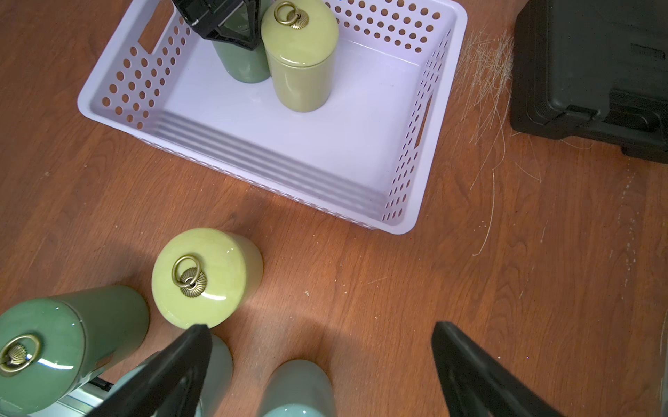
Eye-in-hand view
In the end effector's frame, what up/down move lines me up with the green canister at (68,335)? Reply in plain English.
In the gripper frame, the vertical correction needed to align with the green canister at (68,335) is 7.8 cm down.

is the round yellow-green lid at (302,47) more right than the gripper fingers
No

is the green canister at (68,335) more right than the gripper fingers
No

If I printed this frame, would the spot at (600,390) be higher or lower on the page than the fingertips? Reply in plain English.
In the frame, the spot at (600,390) appears lower than the fingertips.

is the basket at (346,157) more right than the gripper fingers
Yes

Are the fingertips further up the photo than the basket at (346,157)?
No.

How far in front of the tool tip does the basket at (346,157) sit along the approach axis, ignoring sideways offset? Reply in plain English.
In the pointing direction, the distance still to close between the jaws and the basket at (346,157) is 23.9 cm.

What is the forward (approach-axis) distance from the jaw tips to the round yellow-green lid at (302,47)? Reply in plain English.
Looking down the gripper's axis, the fingertips are behind the round yellow-green lid at (302,47) by 21.1 cm.

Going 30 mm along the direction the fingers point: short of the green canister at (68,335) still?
Yes

